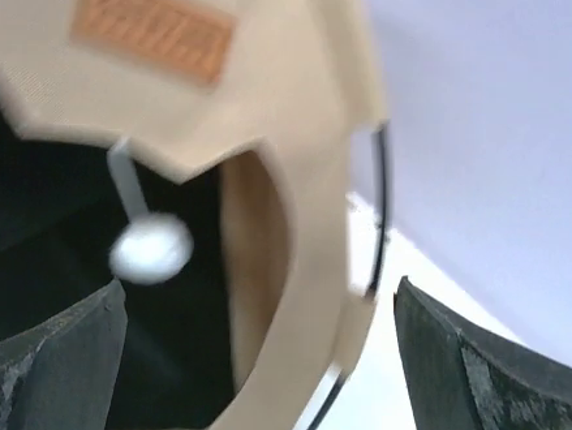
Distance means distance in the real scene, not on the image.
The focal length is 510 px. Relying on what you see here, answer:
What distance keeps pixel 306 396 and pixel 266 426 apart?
0.113 ft

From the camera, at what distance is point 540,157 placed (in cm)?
39.5

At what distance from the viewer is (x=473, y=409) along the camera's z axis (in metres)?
0.091

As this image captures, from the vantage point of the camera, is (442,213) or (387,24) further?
(442,213)

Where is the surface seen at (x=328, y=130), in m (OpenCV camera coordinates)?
(0.020, -0.040, 0.246)

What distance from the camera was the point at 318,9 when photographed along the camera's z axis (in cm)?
22.5

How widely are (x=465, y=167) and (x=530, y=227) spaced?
0.248ft

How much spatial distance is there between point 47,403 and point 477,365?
3.22 inches

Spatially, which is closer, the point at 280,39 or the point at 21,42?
the point at 21,42

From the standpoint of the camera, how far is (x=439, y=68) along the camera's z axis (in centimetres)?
42.7

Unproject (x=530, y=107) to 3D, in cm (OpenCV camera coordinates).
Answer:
(18.1, -7.9, 37.9)

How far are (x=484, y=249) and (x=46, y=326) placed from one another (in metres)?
0.456

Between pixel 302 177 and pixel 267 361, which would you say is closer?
pixel 302 177

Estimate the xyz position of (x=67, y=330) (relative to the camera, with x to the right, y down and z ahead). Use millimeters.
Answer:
(-47, 25, 109)

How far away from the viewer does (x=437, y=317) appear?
11.5 centimetres

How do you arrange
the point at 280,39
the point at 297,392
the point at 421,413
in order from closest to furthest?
the point at 421,413 < the point at 280,39 < the point at 297,392

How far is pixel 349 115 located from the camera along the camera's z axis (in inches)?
9.75

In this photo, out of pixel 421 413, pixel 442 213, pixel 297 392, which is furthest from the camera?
pixel 442 213

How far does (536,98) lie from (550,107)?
12mm

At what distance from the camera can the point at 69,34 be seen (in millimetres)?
188

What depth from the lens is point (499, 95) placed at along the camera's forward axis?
1.297 feet

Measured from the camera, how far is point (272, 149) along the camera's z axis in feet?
0.780

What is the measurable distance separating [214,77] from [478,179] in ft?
1.028
